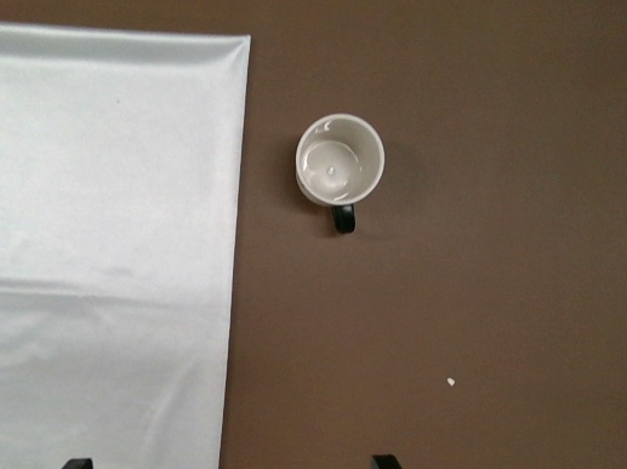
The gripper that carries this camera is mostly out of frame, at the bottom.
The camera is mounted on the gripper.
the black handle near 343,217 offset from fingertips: 106 millimetres right, then 102 millimetres up, then 392 millimetres forward
